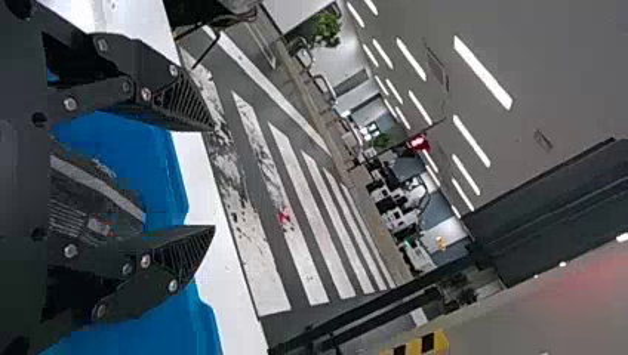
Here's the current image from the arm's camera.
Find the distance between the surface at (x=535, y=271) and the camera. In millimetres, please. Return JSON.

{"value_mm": 1314}

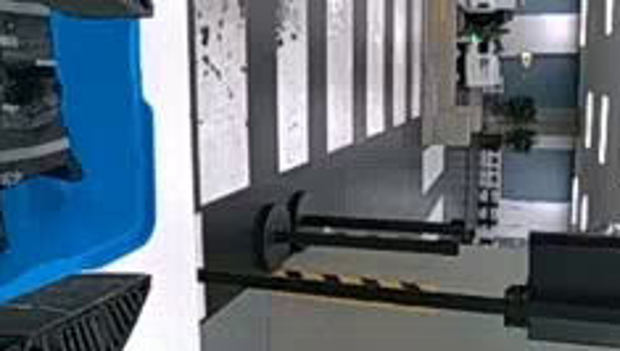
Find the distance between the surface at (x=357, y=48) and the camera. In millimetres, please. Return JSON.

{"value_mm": 4006}

